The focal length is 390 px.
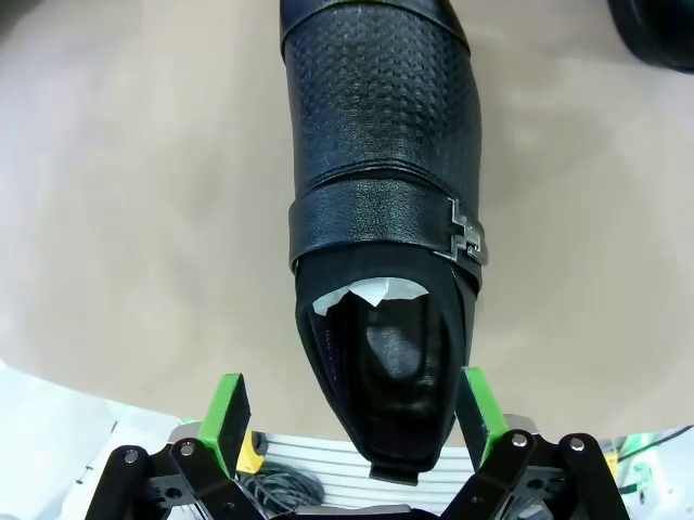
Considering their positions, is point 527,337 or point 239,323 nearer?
point 527,337

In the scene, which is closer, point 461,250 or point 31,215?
point 461,250

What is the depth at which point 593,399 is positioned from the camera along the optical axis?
0.239 meters

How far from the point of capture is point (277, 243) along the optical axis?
0.779 ft

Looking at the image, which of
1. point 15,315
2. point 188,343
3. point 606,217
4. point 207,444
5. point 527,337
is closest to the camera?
point 207,444

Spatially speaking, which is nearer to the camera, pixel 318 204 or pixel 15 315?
pixel 318 204

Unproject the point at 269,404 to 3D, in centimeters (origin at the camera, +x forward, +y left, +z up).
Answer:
(30.0, 6.4, -11.1)

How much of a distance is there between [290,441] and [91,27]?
54.9cm

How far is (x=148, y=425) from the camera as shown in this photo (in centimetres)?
51.9

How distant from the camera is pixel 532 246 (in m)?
0.205

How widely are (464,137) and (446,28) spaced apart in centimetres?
4.7

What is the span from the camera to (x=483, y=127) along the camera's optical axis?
18.5cm

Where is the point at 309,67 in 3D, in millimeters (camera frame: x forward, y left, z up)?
(143, 15, 80)

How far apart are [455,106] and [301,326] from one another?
104mm

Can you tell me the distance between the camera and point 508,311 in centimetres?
22.5

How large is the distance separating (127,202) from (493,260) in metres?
0.246

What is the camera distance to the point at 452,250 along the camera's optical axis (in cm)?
13.2

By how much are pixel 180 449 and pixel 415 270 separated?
88 millimetres

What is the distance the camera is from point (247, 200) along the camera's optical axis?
229 millimetres

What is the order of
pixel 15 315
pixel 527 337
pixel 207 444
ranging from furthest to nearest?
1. pixel 15 315
2. pixel 527 337
3. pixel 207 444

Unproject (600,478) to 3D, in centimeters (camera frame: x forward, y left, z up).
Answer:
(7.0, -6.0, -5.0)

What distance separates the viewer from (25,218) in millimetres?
281

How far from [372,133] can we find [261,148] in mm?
101
